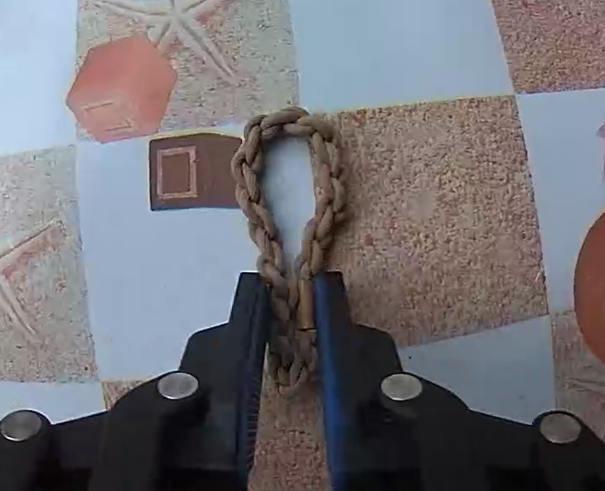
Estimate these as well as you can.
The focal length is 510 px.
Relative to the camera, the spot at pixel (94, 185) sits at a depth of 0.133 m.
In the real scene, the spot at pixel (351, 84) and the spot at pixel (238, 45) are separated by 0.034 m, point to point.
The spot at pixel (196, 173) has a depth from the camera of 0.135 m.
The straight-line distance between the spot at pixel (433, 151) and the spot at pixel (94, 185) is 0.095 m.
Measured from the camera, the spot at pixel (351, 84) is 0.138 m away.
